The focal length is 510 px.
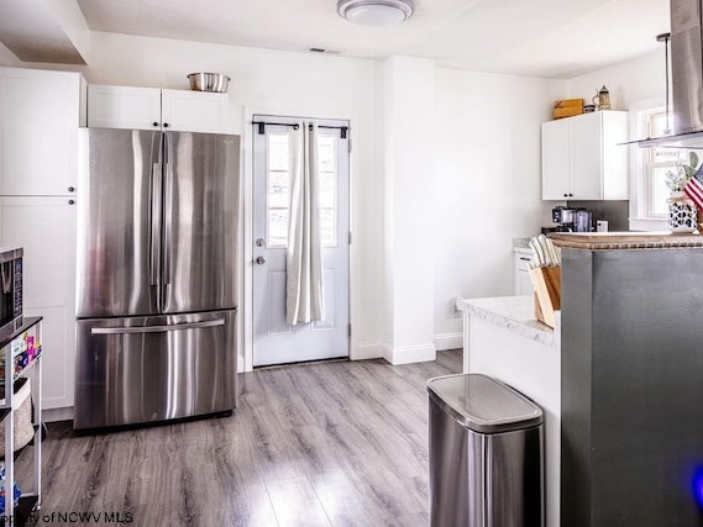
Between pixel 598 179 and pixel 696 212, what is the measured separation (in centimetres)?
332

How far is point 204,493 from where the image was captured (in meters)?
2.44

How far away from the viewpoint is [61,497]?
2394 mm

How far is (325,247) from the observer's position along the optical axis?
461 centimetres

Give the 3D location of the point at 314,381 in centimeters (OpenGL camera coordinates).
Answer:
(-30, -95, -409)

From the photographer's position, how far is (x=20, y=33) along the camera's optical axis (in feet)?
10.3

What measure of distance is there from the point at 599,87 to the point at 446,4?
99.7 inches

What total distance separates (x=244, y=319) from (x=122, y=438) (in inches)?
57.4

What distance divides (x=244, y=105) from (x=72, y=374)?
2.44 metres

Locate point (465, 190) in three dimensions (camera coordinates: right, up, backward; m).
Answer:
(1.16, 0.74, -5.12)

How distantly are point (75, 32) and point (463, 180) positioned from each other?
11.4ft

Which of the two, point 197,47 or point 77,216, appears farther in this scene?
point 197,47

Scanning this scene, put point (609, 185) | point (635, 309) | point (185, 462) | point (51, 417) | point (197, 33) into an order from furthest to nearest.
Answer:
point (609, 185), point (197, 33), point (51, 417), point (185, 462), point (635, 309)

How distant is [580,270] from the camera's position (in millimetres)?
1502

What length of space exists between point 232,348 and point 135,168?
131 centimetres

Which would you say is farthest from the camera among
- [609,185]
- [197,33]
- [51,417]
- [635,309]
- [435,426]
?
[609,185]

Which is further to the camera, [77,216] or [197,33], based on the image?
[197,33]

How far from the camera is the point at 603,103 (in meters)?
4.76

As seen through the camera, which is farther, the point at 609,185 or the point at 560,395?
the point at 609,185

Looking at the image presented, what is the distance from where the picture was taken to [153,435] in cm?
315

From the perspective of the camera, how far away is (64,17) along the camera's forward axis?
10.2 ft

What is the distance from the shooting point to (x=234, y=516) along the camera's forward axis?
223 cm

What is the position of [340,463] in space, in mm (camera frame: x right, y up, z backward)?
(-58, -1068, -2712)
